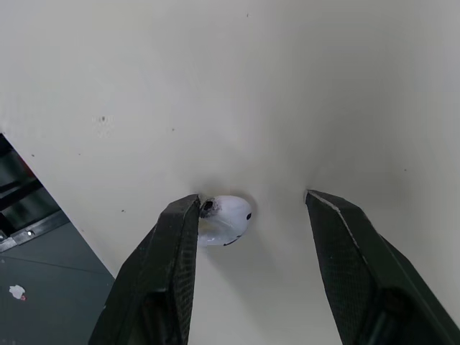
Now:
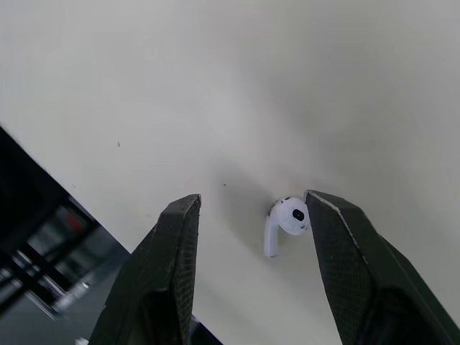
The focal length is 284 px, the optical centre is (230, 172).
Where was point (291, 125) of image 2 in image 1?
[307, 126]
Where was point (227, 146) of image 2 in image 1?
[227, 134]
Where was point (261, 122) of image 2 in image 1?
[274, 114]
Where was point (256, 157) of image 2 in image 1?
[259, 153]
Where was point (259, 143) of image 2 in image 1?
[266, 138]
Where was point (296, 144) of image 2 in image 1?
[308, 148]
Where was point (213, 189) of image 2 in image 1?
[199, 178]
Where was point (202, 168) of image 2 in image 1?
[192, 152]
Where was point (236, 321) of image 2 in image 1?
[194, 324]
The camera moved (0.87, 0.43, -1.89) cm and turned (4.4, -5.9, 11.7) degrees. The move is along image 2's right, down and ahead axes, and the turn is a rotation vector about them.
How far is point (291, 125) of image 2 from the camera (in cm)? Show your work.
In image 1: (307, 126)
Lens distortion: small
Without the rotation = (307, 126) rotated by (-4.4, 5.9, -11.7) degrees = (329, 129)
Disparity in x = 329 - 291 = 38 px
Pixels from centre = 329 - 230 = 99 px
Depth = (focal length × move right - pixels from centre × move ahead) / disparity = (284 × 0.87 - 99 × (-1.89)) / 38 = (247.08 - (-187.11)) / 38 = 434.19 / 38 = 11.4 cm
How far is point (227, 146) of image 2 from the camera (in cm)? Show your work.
In image 1: (227, 134)
Lens distortion: small
Without the rotation = (227, 134) rotated by (-4.4, 5.9, -11.7) degrees = (251, 154)
Disparity in x = 251 - 227 = 24 px
Pixels from centre = 251 - 230 = 21 px
Depth = (focal length × move right - pixels from centre × move ahead) / disparity = (284 × 0.87 - 21 × (-1.89)) / 24 = (247.08 - (-39.69)) / 24 = 286.77 / 24 = 11.9 cm
